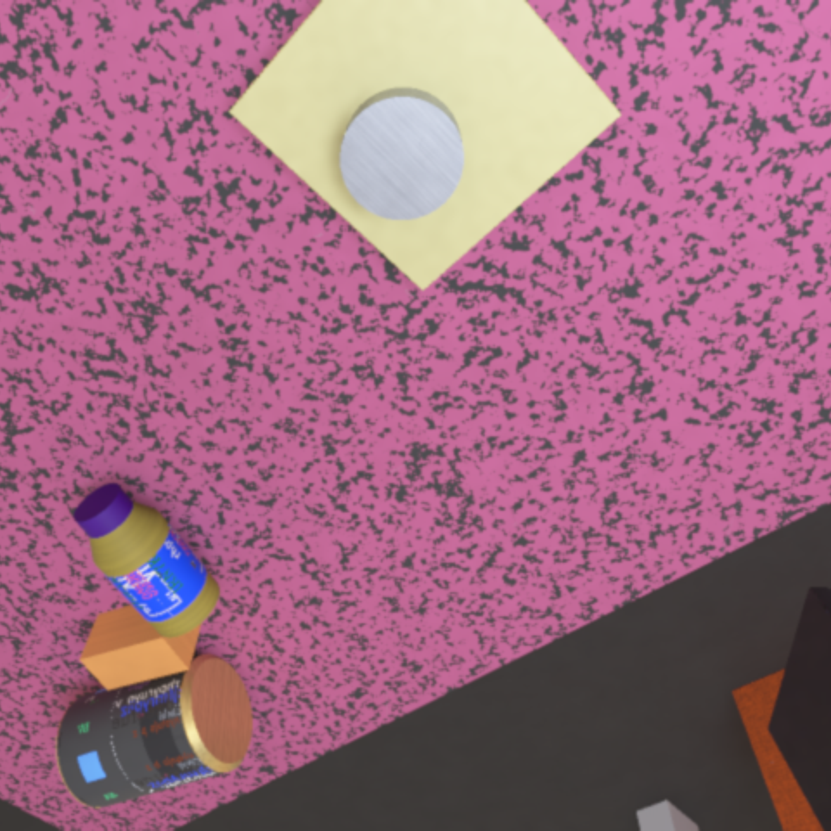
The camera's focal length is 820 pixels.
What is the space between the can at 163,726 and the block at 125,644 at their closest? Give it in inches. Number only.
0.2
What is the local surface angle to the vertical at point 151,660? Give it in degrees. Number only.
90
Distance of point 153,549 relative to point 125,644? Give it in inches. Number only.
3.4
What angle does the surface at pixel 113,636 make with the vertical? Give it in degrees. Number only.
0
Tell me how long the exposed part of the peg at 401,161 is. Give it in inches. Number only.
0.6
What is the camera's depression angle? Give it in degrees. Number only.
55
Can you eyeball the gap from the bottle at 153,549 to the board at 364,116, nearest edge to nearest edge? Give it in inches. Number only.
7.8
